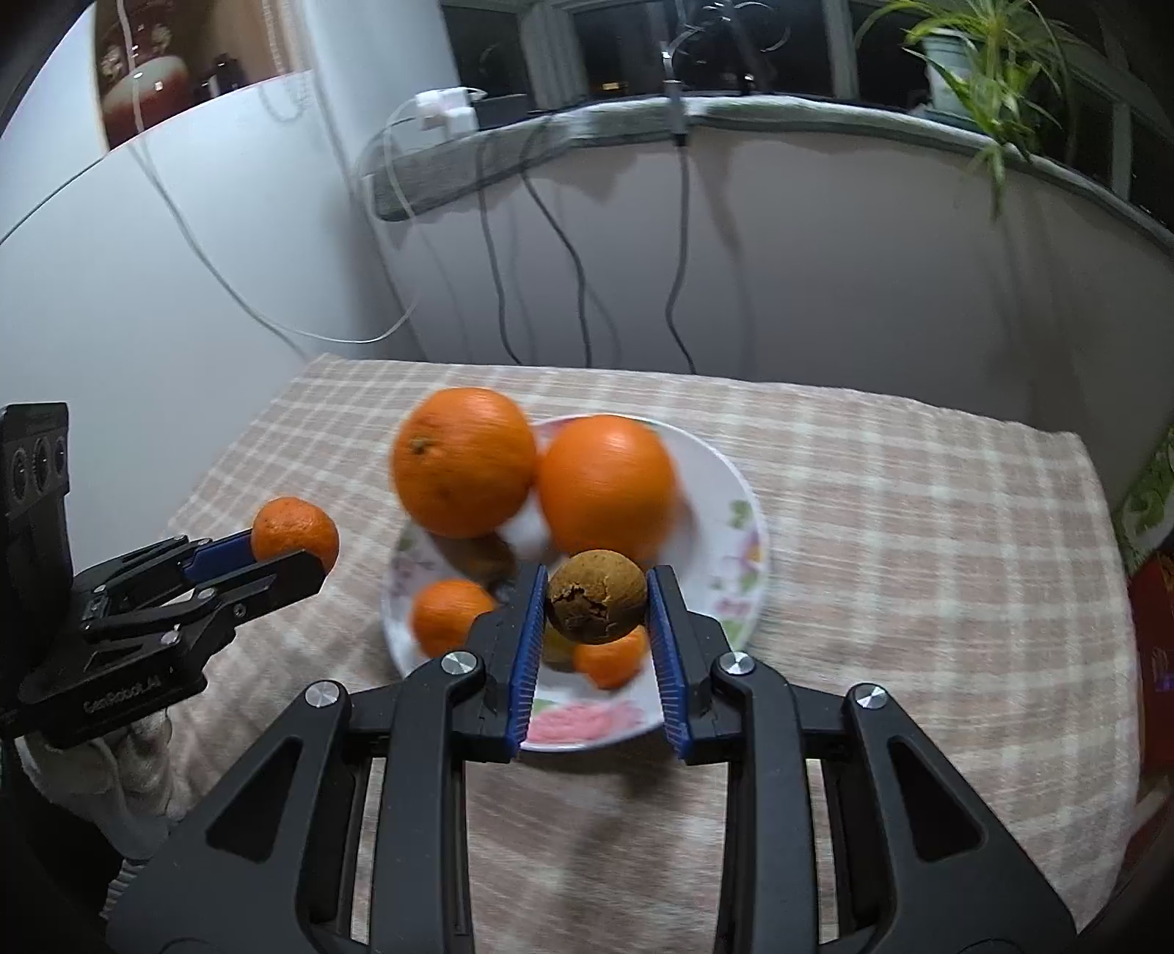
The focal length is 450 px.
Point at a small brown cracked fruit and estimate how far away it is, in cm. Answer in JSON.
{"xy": [596, 596], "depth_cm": 10.7}
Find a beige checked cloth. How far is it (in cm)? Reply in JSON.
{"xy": [916, 529], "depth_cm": 19.6}
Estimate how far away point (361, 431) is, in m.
0.353
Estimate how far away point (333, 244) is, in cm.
48.8
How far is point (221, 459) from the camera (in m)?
0.382
